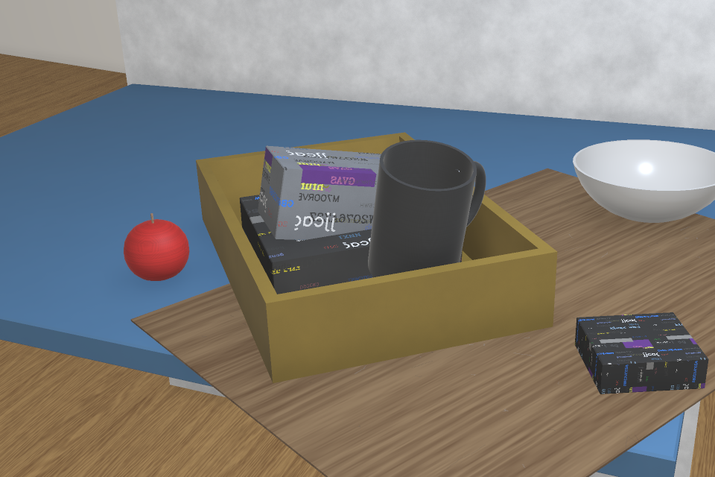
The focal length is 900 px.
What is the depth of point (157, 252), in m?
0.902
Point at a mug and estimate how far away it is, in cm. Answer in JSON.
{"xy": [422, 213], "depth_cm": 74.7}
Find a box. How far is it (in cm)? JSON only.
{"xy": [640, 353], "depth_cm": 71.8}
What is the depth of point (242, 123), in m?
1.452
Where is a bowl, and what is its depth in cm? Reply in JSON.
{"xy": [648, 174], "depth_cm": 110.8}
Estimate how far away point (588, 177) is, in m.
1.008
